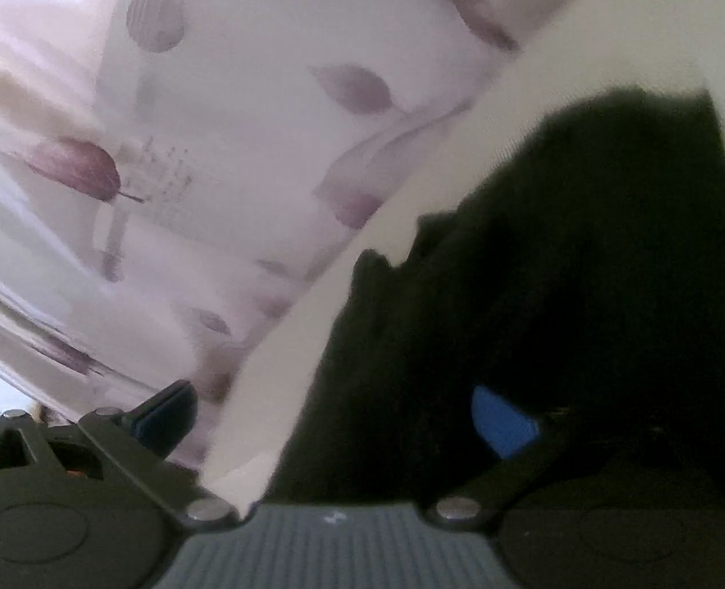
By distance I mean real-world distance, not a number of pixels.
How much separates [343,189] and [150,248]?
0.345 m

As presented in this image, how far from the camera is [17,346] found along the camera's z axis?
37.56 inches

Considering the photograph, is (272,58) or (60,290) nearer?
(272,58)

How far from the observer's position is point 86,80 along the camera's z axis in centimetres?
38.5

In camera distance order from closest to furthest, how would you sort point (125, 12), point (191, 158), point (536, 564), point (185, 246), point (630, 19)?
point (536, 564)
point (630, 19)
point (125, 12)
point (191, 158)
point (185, 246)

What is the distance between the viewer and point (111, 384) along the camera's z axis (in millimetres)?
848

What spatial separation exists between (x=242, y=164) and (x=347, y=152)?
12.8 centimetres

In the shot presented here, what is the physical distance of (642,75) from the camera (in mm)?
177

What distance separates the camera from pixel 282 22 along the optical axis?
35.3 centimetres

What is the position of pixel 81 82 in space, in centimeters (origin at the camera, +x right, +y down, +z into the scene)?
(-33.3, -25.4, 38.4)

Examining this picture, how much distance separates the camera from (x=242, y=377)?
0.803m

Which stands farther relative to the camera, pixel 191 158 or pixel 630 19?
pixel 191 158

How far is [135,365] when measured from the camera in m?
0.774

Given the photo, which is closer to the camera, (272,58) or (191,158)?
(272,58)

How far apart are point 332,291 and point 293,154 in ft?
0.562

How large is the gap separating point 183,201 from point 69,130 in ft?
0.600

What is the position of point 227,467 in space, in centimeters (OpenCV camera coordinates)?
(-20.4, 26.8, 59.8)

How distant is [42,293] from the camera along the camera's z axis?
659 mm

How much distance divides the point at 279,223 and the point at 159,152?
0.182 meters

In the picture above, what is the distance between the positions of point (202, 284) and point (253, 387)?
7.56 inches

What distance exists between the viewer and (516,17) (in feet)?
1.014

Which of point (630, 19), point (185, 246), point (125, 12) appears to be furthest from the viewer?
point (185, 246)

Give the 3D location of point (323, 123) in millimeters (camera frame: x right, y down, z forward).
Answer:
(-41, -187, 442)
